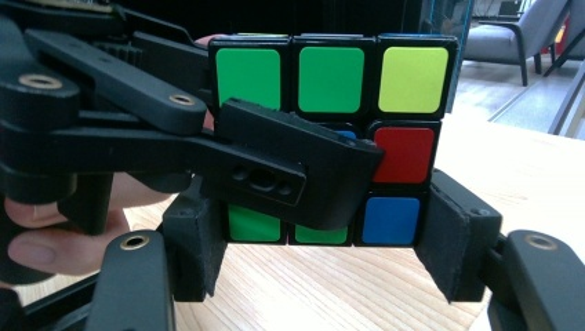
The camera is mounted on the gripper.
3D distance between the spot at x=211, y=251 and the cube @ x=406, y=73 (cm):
6.4
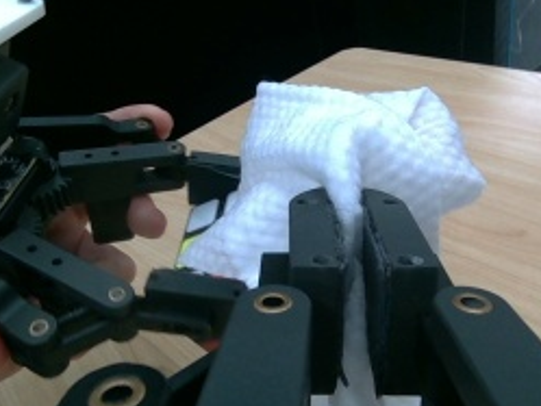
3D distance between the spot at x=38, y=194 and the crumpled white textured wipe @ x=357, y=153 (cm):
12.3
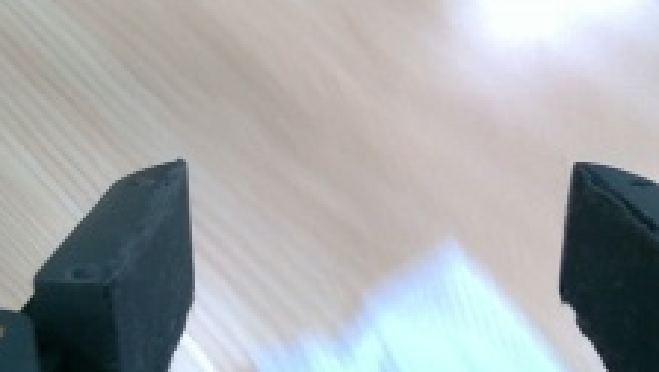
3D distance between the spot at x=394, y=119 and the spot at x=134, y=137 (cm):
10.7
